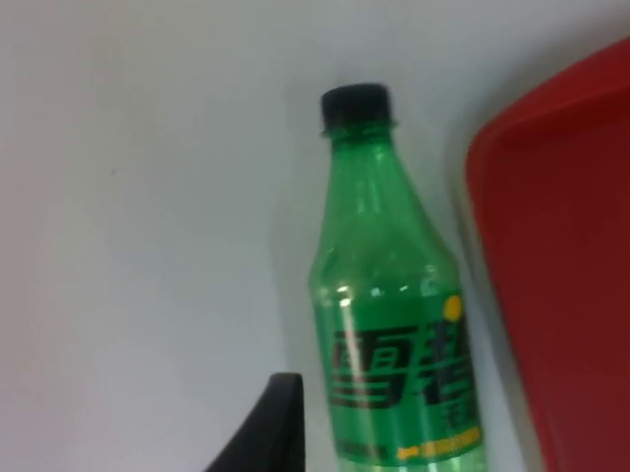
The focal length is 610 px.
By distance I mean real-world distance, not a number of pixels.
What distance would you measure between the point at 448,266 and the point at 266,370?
0.097 meters

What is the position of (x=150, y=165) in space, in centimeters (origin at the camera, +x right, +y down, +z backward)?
(-7.4, -3.2, -27.9)

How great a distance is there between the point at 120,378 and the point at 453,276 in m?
0.153

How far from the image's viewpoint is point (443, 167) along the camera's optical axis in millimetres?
283

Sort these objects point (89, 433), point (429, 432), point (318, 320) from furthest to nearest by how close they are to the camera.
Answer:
point (89, 433), point (318, 320), point (429, 432)

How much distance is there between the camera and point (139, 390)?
27.5cm

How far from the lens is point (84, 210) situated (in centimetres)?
27.7

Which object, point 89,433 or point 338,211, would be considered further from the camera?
point 89,433

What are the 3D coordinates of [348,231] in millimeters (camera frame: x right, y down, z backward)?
(13, -2, -240)

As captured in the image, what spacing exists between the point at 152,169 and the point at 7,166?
63 millimetres

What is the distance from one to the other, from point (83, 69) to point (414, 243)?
169mm

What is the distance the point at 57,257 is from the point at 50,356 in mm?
44

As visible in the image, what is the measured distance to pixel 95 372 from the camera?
27.4 centimetres

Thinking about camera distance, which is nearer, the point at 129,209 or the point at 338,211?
the point at 338,211

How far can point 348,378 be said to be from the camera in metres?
0.228

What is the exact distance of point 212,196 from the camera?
27.9 cm

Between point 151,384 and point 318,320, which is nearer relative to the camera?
point 318,320

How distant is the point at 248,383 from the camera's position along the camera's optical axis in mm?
276

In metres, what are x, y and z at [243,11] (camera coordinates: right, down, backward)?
(-0.033, -0.103, -0.284)

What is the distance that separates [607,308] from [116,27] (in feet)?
0.843

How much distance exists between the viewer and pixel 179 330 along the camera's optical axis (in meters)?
0.276

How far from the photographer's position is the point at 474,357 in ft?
0.915

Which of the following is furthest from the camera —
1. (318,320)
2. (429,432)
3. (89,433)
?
(89,433)
